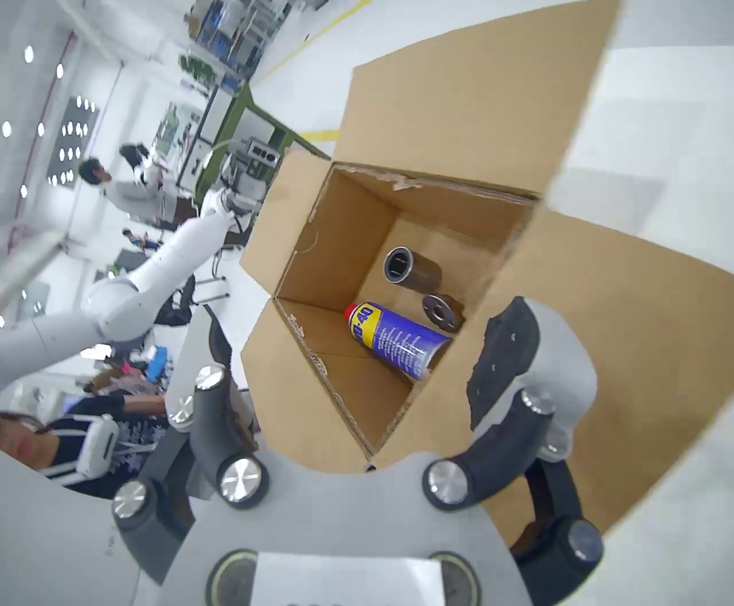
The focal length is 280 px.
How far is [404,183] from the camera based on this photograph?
0.28m

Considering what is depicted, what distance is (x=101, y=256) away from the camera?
4950 mm

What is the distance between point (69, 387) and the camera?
427.7 cm

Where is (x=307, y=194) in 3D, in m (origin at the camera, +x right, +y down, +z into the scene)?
(-0.080, -0.155, 0.424)

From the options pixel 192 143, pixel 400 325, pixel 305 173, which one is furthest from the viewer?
pixel 192 143

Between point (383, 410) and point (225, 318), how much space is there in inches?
115.09

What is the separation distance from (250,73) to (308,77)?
8.223ft

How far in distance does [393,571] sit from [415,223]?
45.3 cm

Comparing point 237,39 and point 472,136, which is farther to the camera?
point 237,39

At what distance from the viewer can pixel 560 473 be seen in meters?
0.07

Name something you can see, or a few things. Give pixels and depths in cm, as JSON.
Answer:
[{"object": "dark metal cylinder", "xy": [413, 271], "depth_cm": 35.4}, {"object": "blue spray can", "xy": [395, 341], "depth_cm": 34.6}, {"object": "round metal flange", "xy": [441, 310], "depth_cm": 34.8}]

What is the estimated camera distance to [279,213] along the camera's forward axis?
0.46m

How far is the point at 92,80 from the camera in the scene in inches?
171.73

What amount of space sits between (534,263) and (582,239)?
28 mm

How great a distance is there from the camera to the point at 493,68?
189 mm

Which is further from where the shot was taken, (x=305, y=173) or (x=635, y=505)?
(x=305, y=173)

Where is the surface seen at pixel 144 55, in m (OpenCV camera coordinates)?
(-3.736, -4.181, 4.326)

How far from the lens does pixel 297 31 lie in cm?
360.7
